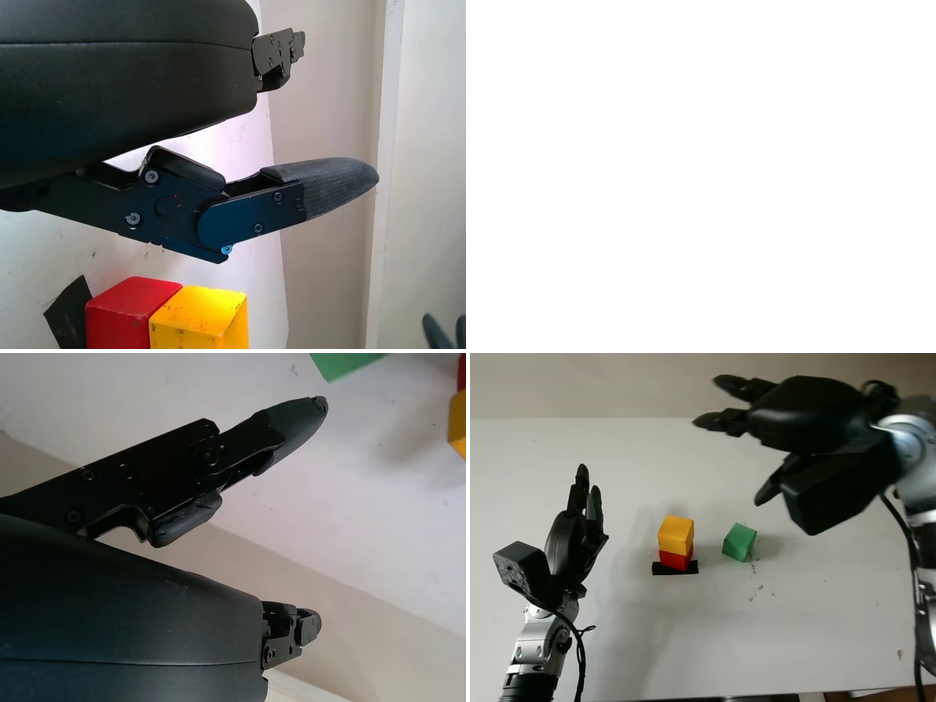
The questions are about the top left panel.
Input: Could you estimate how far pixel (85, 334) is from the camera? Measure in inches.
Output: That's 6.2 in.
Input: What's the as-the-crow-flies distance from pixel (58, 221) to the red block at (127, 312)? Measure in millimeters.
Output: The distance is about 59 mm.
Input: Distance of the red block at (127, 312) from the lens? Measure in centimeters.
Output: About 14.5 cm.
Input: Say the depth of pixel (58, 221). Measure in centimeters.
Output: Roughly 14.4 cm from the viewpoint.
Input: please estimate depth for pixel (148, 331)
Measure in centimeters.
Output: Close to 14.5 cm.
